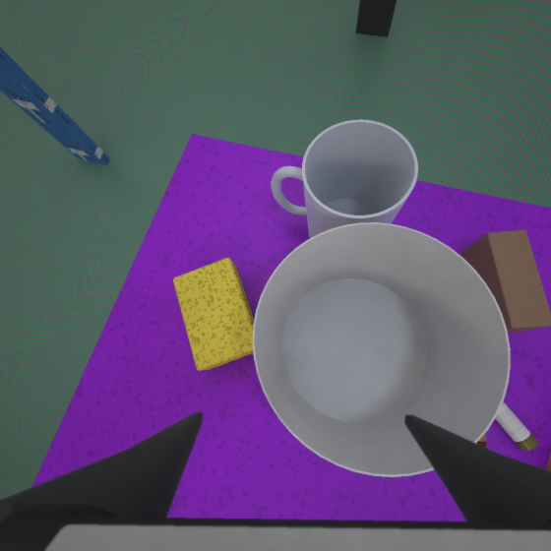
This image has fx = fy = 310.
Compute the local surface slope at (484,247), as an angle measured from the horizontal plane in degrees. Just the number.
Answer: 90
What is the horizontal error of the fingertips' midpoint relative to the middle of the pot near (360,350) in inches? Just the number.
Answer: 2.4
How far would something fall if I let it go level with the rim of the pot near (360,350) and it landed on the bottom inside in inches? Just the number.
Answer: 5.1
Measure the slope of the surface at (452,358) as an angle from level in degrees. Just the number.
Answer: 86
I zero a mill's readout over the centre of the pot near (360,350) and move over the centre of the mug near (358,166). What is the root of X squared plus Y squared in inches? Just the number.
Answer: 5.5
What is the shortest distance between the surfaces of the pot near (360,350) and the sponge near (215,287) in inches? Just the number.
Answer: 0.7
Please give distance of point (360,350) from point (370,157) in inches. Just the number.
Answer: 7.9
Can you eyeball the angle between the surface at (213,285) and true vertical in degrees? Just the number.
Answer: 90
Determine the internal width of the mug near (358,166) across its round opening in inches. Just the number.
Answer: 3.5
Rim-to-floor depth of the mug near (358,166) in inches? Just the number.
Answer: 5.0
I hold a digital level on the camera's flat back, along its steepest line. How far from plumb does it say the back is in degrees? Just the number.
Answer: 73
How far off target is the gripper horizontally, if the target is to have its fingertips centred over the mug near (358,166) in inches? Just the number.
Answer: 7.2
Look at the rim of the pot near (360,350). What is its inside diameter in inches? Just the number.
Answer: 6.8
